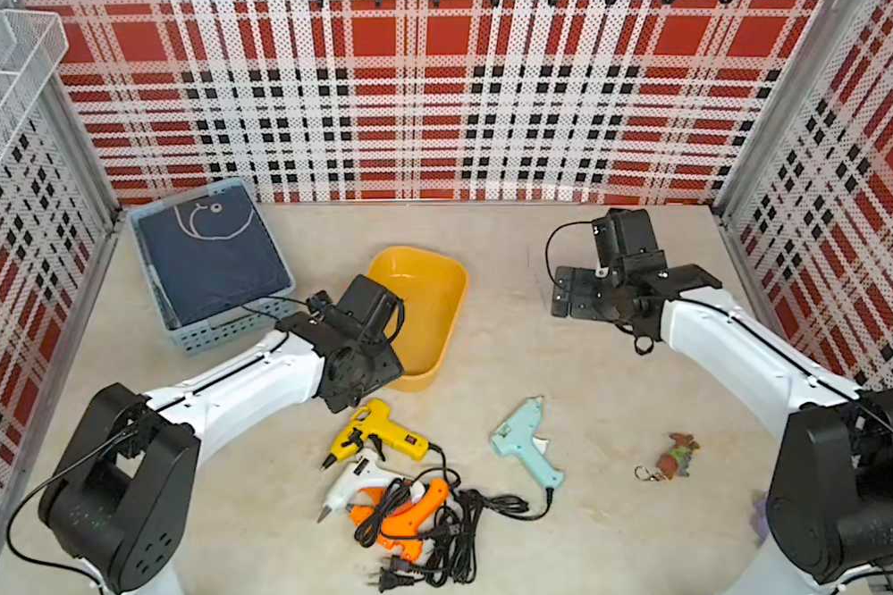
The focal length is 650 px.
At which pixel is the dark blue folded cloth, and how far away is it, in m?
(208, 255), 1.082 m
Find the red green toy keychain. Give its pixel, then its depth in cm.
(675, 462), 90.4 cm
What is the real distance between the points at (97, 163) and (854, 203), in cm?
124.2
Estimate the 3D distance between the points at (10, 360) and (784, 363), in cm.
99.5
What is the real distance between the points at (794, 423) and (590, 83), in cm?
74.9
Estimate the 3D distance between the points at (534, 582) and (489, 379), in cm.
29.3
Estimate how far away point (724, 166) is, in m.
1.208
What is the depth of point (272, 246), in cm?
107.5
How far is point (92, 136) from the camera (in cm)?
115.1
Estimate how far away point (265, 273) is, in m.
1.057
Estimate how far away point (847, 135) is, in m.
0.957
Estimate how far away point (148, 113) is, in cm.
112.3
